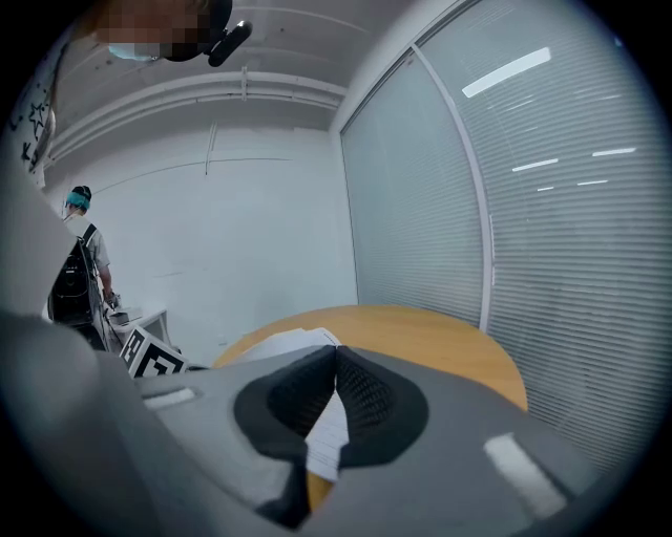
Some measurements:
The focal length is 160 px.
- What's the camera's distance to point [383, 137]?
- about 945 mm
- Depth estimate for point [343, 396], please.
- about 81 mm
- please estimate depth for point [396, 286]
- about 1054 mm
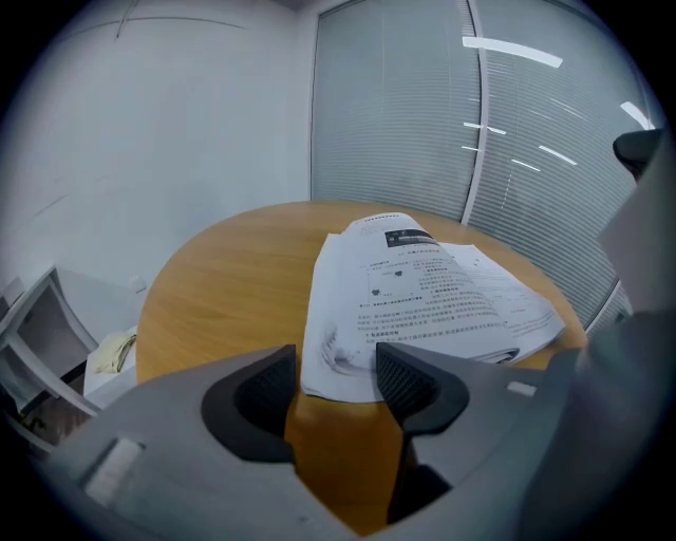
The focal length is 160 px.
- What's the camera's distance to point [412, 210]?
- about 698 mm
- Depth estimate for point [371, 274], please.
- about 176 mm
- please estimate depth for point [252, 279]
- about 180 mm
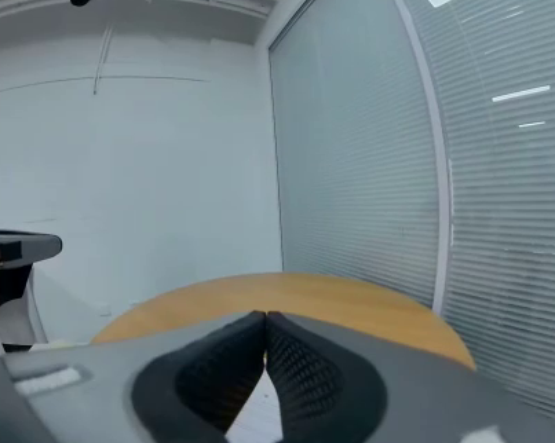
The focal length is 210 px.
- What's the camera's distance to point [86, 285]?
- about 1154 mm
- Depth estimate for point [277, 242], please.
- about 1589 mm
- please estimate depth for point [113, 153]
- about 1222 mm
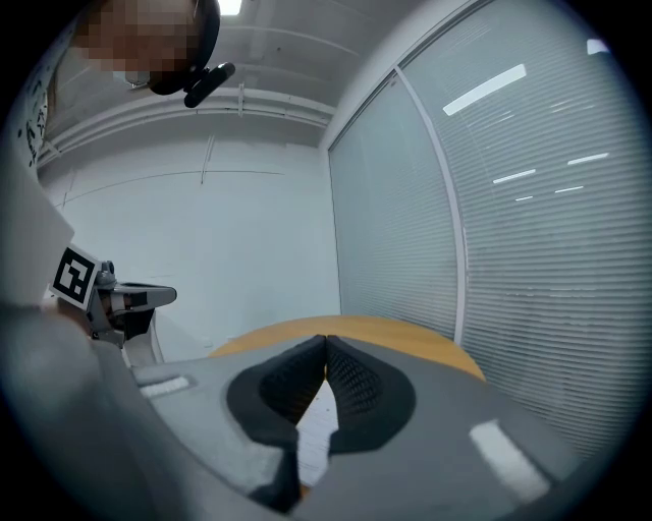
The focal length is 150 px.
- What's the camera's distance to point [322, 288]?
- about 1661 mm
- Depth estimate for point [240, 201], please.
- about 1447 mm
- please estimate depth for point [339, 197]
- about 1471 mm
